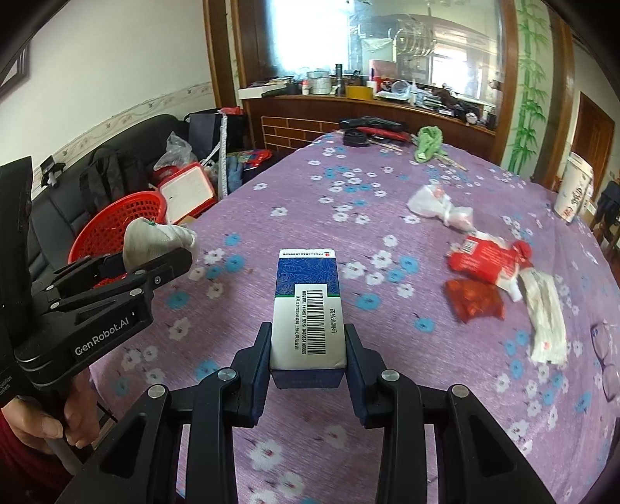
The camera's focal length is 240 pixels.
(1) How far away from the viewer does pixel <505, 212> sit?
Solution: 331 millimetres.
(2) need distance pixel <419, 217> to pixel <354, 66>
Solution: 889 millimetres.
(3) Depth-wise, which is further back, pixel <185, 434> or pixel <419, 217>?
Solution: Pixel <419, 217>.
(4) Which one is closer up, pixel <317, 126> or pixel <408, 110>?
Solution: Pixel <408, 110>.
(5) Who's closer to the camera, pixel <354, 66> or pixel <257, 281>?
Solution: Pixel <257, 281>.
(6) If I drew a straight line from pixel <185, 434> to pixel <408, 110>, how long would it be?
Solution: 968 millimetres.
